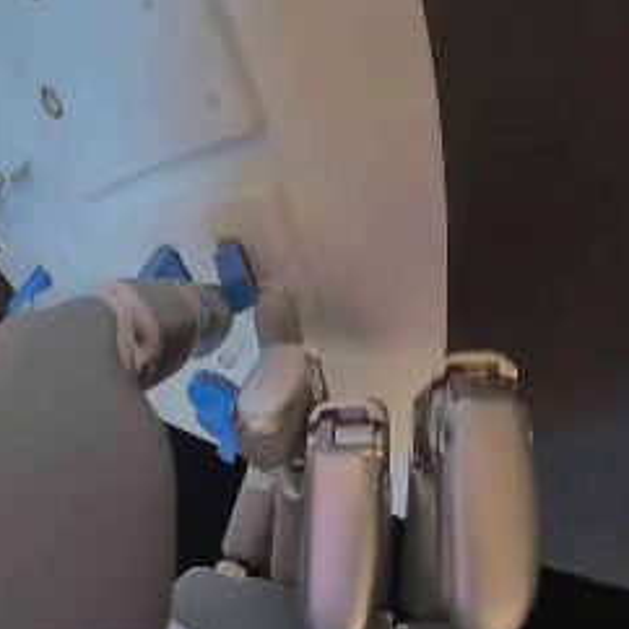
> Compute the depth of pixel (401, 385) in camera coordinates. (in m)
0.169 m
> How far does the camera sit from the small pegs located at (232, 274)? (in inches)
5.4 in
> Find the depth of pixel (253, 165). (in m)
0.122 m
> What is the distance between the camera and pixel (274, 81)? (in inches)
4.0 in
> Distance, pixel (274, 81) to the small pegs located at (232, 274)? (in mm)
60 mm
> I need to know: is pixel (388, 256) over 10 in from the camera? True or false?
false
